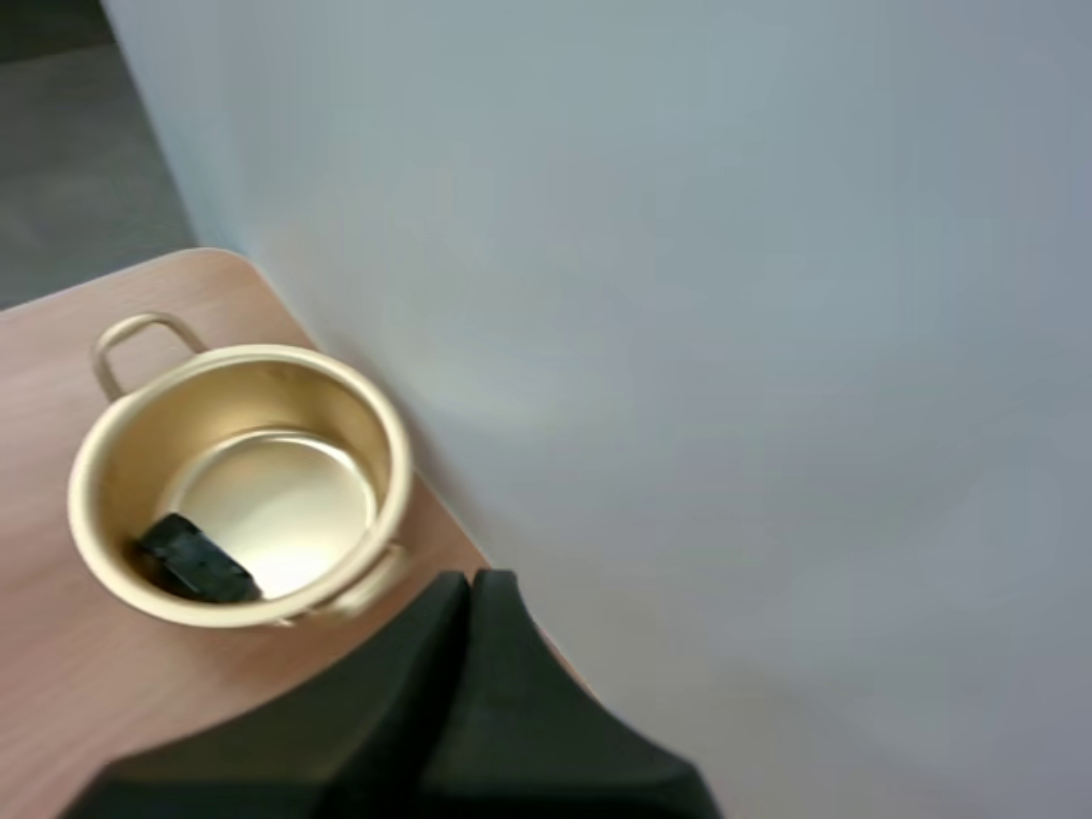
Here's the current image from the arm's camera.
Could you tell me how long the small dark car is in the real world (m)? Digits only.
0.058
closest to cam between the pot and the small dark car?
small dark car
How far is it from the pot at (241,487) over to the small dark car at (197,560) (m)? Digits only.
0.093
